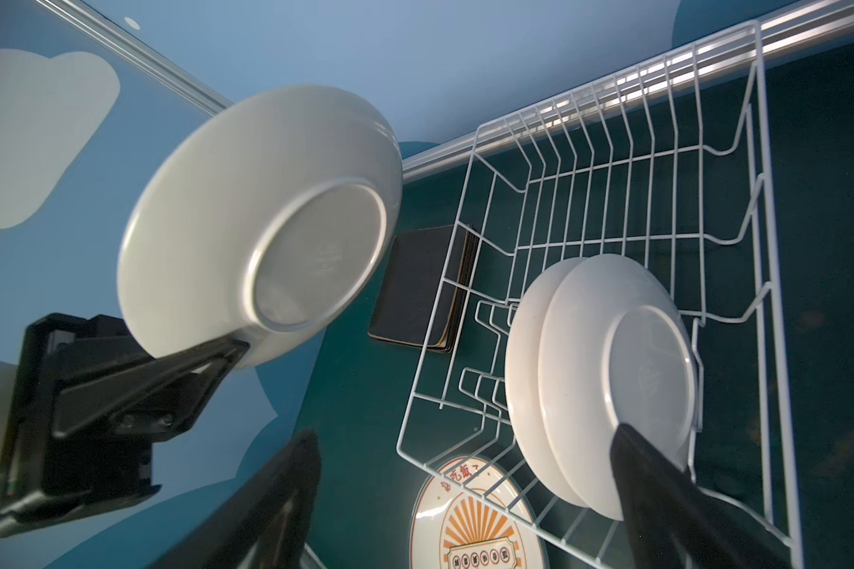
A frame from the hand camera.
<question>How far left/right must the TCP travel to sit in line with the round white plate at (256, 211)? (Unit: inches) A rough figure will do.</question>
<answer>It comes to 4 in to the left.</answer>
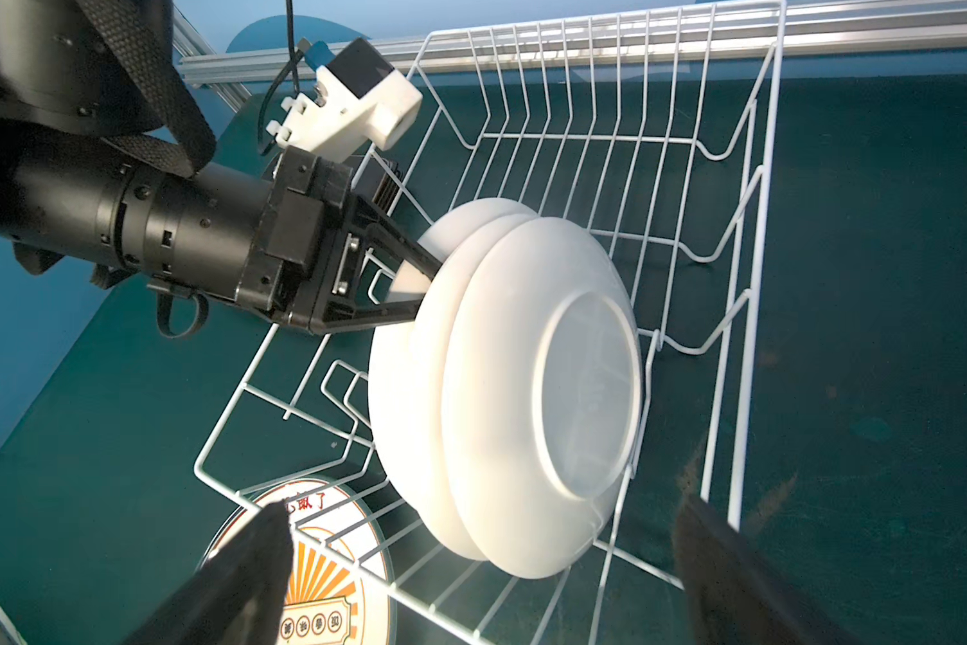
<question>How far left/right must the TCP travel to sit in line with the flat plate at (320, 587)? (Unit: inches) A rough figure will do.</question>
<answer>It comes to 5 in to the left.</answer>
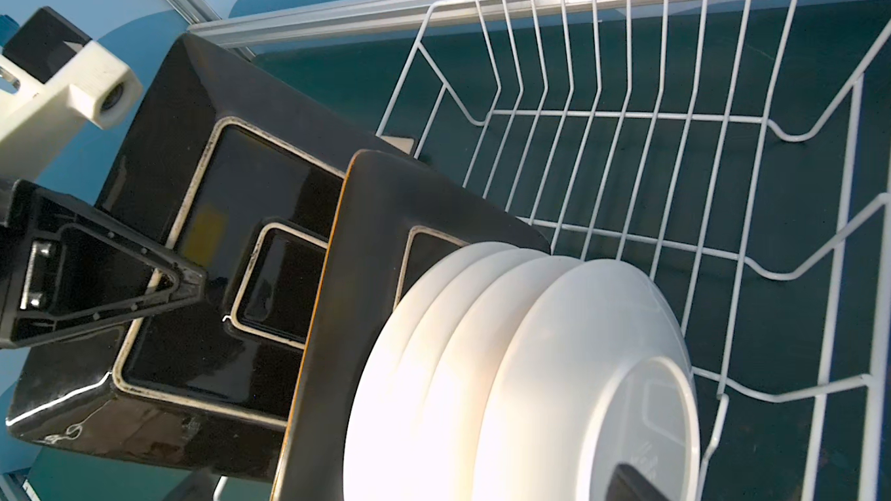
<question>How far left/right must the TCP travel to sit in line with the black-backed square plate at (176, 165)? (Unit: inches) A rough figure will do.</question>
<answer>It comes to 5 in to the left.</answer>
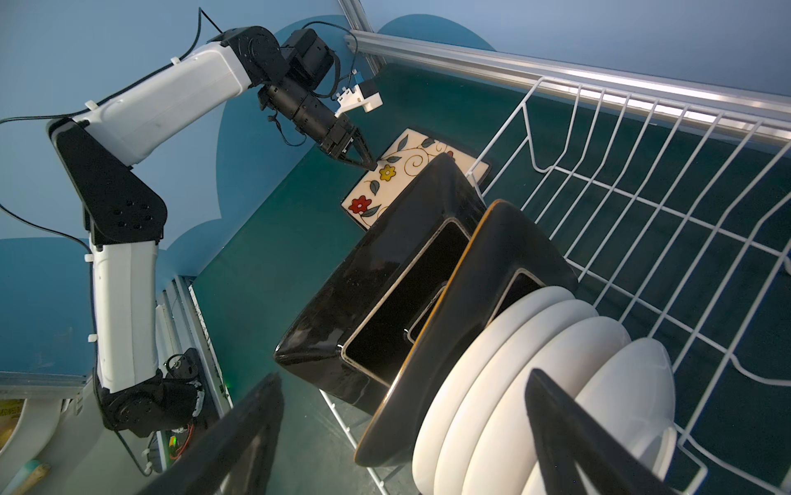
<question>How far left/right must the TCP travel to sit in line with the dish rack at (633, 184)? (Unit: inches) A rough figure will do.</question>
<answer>It comes to 12 in to the right.</answer>
